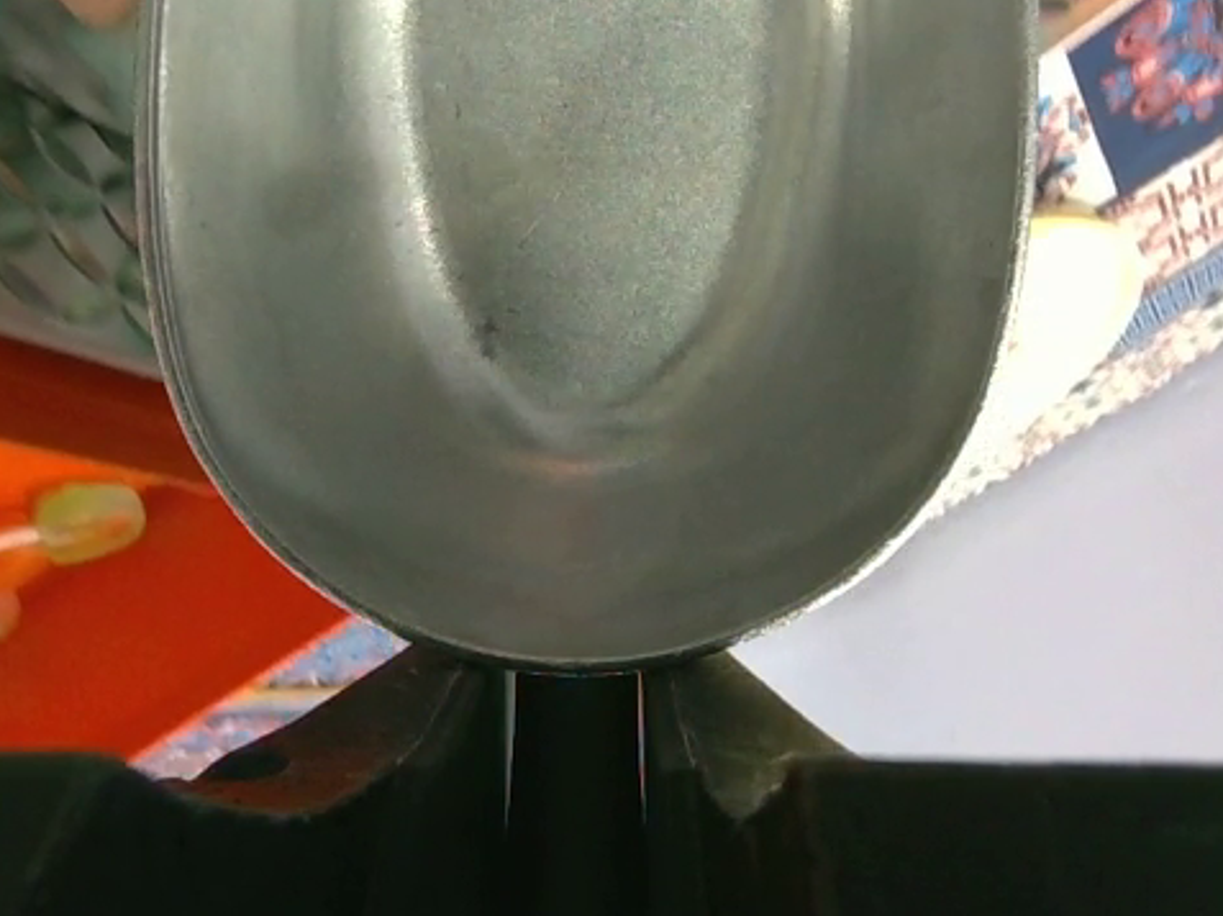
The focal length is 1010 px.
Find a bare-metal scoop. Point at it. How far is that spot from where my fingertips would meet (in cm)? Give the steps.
Where the fingertips would meet: pixel (581, 584), depth ≈ 14.9 cm
Bare-metal scoop: pixel (583, 183), depth ≈ 11.6 cm
Forward = object depth - fingertip depth = 11.6 - 14.9 = -3.3 cm
Right of the fingertips ≈ 0.1 cm
Down from the fingertips ≈ -5.0 cm
Total distance = √(forward² + right² + down²) = √((-3.3)² + 0.1² + (-5.0)²) = 6.0 cm
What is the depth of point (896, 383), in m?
0.10
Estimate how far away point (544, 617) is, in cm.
10.5
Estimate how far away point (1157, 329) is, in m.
0.42
